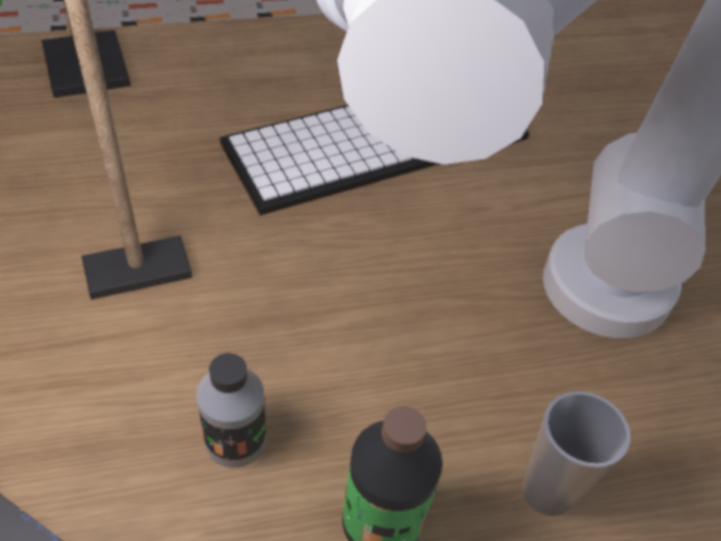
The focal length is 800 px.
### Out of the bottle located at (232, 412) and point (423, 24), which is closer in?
point (423, 24)

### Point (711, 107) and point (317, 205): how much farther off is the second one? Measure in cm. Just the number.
27.7

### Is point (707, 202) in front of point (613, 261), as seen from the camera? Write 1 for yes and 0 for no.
0

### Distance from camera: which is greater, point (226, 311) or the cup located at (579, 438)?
point (226, 311)

